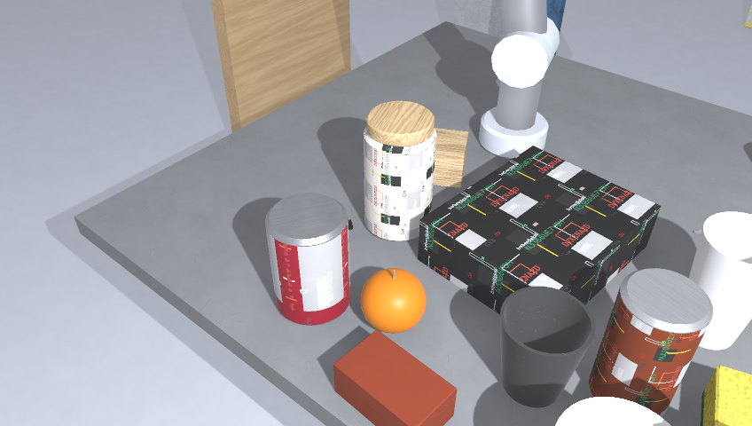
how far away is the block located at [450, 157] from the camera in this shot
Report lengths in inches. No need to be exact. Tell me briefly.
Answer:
30 inches, roughly.
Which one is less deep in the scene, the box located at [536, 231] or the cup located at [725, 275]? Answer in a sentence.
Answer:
The cup is closest.
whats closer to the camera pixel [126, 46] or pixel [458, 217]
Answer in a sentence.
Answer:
It looks like pixel [458, 217] is nearer.
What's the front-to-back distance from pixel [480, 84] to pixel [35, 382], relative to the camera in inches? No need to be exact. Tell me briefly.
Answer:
About 22 inches.
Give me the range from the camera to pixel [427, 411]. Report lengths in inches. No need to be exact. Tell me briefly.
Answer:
20 inches, roughly.
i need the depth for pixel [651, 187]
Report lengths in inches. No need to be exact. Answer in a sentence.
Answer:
I'd estimate 31 inches.
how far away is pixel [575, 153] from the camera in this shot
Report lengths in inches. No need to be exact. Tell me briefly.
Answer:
33 inches, roughly.
